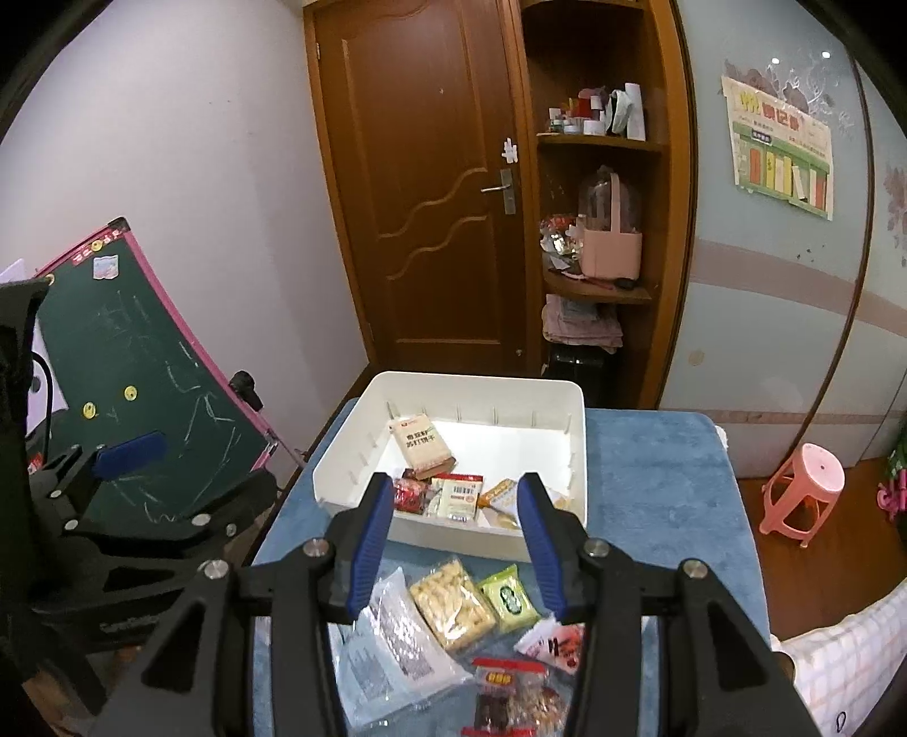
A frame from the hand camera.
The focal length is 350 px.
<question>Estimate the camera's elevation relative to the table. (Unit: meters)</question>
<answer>The camera is at 0.38 m.</answer>
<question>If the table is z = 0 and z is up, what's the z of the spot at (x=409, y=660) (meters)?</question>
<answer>Its height is 0.03 m.</answer>
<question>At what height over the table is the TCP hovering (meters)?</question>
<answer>I'd estimate 0.27 m.</answer>
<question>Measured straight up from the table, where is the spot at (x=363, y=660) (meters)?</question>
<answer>It's 0.03 m up.</answer>
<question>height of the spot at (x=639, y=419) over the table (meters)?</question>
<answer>It's 0.00 m up.</answer>
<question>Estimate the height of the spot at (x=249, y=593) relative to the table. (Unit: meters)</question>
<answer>Its height is 0.32 m.</answer>
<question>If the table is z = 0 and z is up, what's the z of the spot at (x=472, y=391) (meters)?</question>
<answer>It's 0.06 m up.</answer>
